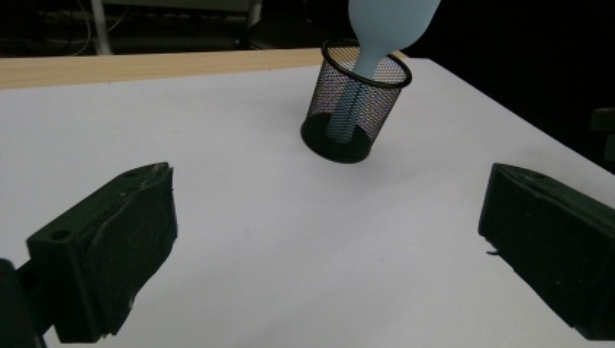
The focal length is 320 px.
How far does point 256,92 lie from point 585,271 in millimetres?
373

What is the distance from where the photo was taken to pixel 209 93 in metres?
0.368

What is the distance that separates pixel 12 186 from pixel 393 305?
28.7cm

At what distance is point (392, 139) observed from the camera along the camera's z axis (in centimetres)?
39.6

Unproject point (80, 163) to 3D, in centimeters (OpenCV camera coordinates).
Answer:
(-18.2, -0.9, 25.0)

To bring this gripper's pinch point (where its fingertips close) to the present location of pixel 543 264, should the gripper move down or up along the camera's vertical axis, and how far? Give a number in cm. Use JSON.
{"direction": "down", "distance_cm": 1.9}

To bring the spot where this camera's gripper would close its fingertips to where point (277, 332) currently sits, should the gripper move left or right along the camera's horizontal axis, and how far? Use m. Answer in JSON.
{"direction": "left", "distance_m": 0.029}

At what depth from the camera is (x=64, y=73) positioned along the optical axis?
14.14 inches

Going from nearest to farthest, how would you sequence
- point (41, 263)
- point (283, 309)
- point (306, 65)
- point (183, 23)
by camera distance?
1. point (41, 263)
2. point (283, 309)
3. point (306, 65)
4. point (183, 23)

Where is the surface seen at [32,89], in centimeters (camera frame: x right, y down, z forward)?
(-26.1, -8.1, 29.7)

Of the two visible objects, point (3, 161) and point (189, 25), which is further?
point (189, 25)

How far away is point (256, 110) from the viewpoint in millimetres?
366

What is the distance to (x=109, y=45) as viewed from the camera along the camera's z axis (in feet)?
4.734

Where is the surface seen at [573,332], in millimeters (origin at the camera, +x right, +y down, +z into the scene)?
(220, 131, 258)

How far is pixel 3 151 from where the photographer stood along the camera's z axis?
0.239 metres

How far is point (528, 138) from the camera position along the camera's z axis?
509 mm

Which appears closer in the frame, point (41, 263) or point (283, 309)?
point (41, 263)

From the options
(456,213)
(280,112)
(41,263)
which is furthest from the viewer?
(280,112)

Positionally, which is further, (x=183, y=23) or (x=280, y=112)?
(x=183, y=23)

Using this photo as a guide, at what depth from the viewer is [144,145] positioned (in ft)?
0.926

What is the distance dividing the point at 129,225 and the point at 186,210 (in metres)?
0.185

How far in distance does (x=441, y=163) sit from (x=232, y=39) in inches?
74.55

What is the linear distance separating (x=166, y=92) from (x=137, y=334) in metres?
0.258

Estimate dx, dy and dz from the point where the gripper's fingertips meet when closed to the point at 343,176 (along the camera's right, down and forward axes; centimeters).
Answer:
(2.7, 0.0, 21.1)

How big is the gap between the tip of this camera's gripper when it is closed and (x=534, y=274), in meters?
0.062

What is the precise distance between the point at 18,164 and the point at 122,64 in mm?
215

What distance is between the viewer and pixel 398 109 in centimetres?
45.9
